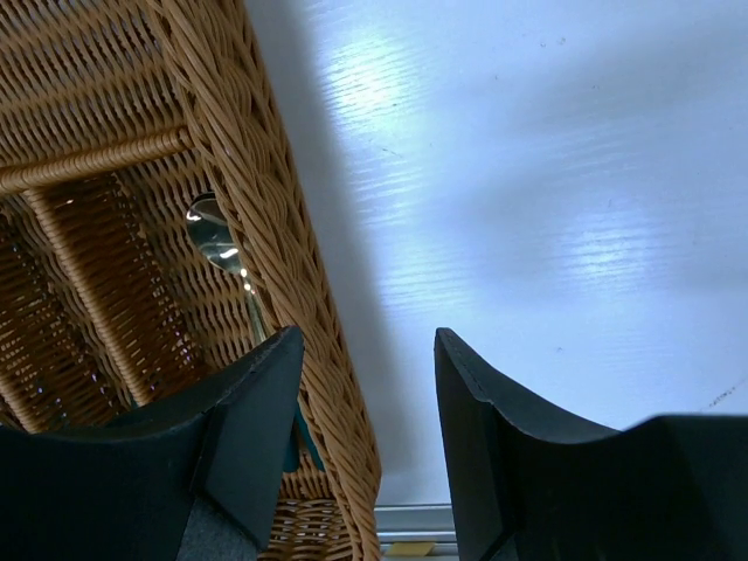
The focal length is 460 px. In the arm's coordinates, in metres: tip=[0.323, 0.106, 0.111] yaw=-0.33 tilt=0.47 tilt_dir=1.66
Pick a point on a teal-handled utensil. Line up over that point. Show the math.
Teal-handled utensil: at (208, 233)
Spot straight below the gripper: (412, 236)
Gap right in the picture: about -0.097 m
Gap up in the picture: about 0.004 m
Picture right, in the arm's axes = (cos(yaw), sin(yaw)) = (cos(-0.33), sin(-0.33)) = (0.946, -0.324)
Picture up, in the arm's axes = (-sin(yaw), cos(yaw)) = (0.324, 0.946)
Move = gap right * picture right + gap up * picture up = -0.097 * (0.946, -0.324) + 0.004 * (0.324, 0.946) = (-0.090, 0.035) m
Target = tip + move = (0.323, 0.106) + (-0.090, 0.035) = (0.233, 0.141) m
Distance to move = sqrt((-0.090)^2 + 0.035^2) = 0.097 m
Lined up to begin with (within 0.02 m)? 0.097 >= 0.02, so no
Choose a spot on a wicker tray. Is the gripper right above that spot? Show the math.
Wicker tray: at (138, 105)
Spot straight below the gripper: (412, 236)
Gap right in the picture: about -0.133 m
Gap up in the picture: about 0.061 m
Picture right, in the arm's axes = (cos(yaw), sin(yaw)) = (cos(-0.33), sin(-0.33)) = (0.946, -0.324)
Picture up, in the arm's axes = (-sin(yaw), cos(yaw)) = (0.324, 0.946)
Move = gap right * picture right + gap up * picture up = -0.133 * (0.946, -0.324) + 0.061 * (0.324, 0.946) = (-0.106, 0.101) m
Target = tip + move = (0.323, 0.106) + (-0.106, 0.101) = (0.217, 0.207) m
Distance to move = sqrt((-0.106)^2 + 0.101^2) = 0.146 m
Lined up (within 0.02 m)? 0.146 >= 0.02, so no
